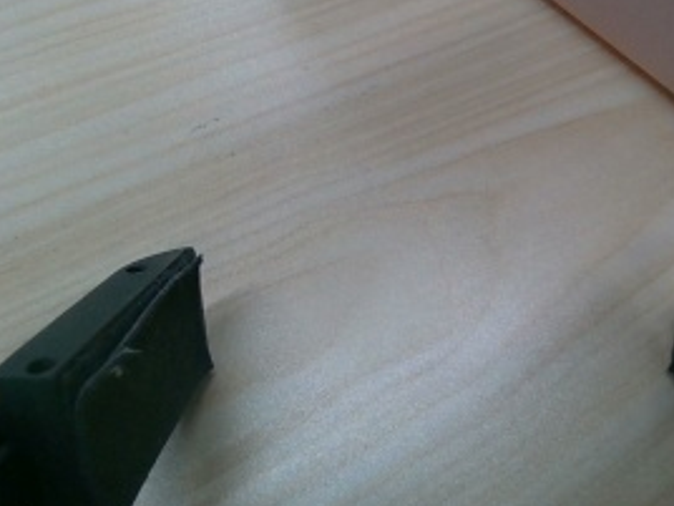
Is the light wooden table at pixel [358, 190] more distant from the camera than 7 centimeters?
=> yes
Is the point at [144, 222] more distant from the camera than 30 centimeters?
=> no
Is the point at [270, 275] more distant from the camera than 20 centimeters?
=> no
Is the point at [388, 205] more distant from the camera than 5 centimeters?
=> yes
